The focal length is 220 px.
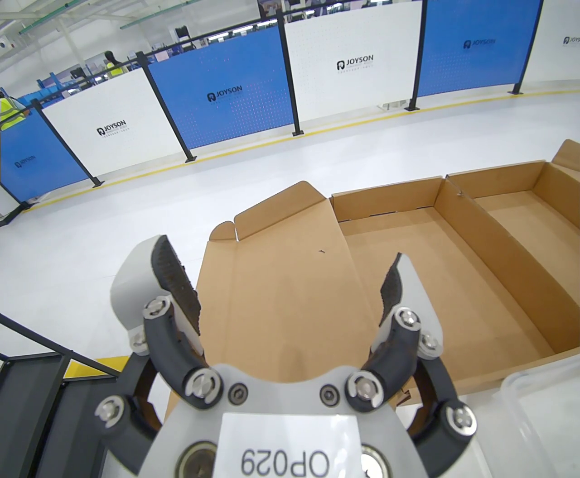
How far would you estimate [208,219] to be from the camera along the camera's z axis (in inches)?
68.66

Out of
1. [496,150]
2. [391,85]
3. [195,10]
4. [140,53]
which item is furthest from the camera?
[195,10]

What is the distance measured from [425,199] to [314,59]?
2.598 metres

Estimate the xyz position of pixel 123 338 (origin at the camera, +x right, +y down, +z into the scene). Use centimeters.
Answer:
(-87.1, 53.1, 115.2)

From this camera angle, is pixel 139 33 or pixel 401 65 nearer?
pixel 401 65

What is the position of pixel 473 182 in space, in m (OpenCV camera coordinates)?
(0.395, -0.123, 0.425)

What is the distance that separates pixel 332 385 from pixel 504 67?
3.972 m

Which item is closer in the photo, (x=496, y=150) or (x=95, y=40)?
(x=496, y=150)

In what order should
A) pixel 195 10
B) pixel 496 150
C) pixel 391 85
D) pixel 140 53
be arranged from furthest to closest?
pixel 195 10 > pixel 391 85 > pixel 140 53 > pixel 496 150

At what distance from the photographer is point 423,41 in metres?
2.062

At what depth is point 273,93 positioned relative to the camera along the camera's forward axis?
8.016 feet

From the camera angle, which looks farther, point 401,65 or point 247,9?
point 247,9

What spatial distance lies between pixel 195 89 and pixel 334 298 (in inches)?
112.55

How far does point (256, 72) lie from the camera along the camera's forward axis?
228.6 cm

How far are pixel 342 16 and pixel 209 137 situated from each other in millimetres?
1870

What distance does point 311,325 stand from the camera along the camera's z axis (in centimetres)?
26.6

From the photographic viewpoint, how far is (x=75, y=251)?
5.855 feet

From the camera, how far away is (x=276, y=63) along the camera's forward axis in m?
2.253

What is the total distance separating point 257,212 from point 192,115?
8.776 ft

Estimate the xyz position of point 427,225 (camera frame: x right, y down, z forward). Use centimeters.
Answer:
(27.0, -3.1, 39.6)

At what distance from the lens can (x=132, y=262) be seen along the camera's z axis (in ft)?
0.316

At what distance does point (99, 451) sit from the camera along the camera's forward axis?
581 mm

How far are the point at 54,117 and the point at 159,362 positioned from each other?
355.9 centimetres
